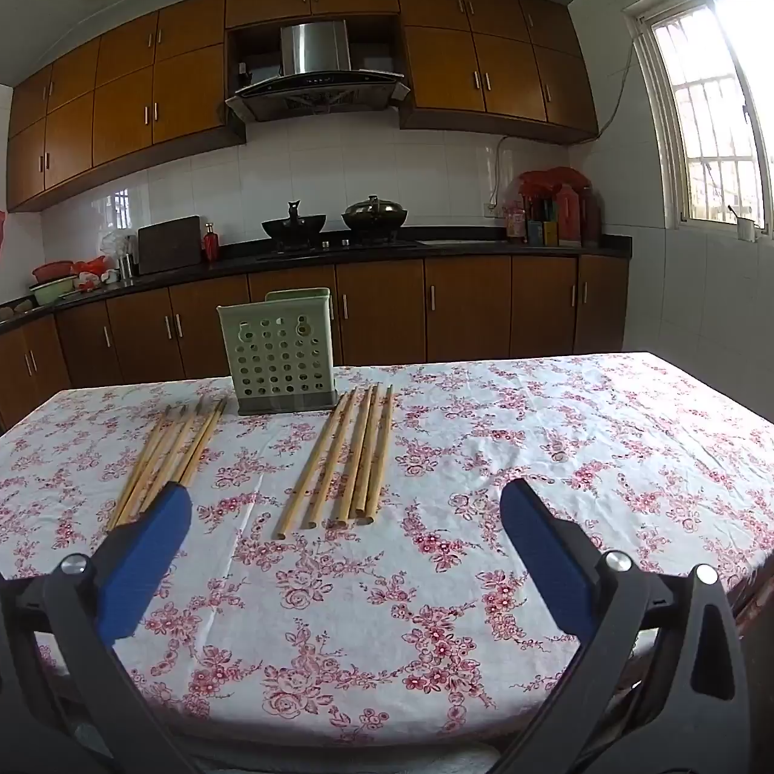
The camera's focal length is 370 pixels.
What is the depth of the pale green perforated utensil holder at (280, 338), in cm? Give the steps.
Physical size: about 12.7 cm
Opposite edges: (227, 355), (331, 348)
Apparent size = sqrt((331 - 227)^2 + (355 - 348)^2) = 104 px
Depth = focal length * physical size / apparent size = 370 * 12.7 / 104 = 45.2 cm
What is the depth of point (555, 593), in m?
0.070
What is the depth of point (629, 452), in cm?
30.3
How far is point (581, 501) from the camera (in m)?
0.257
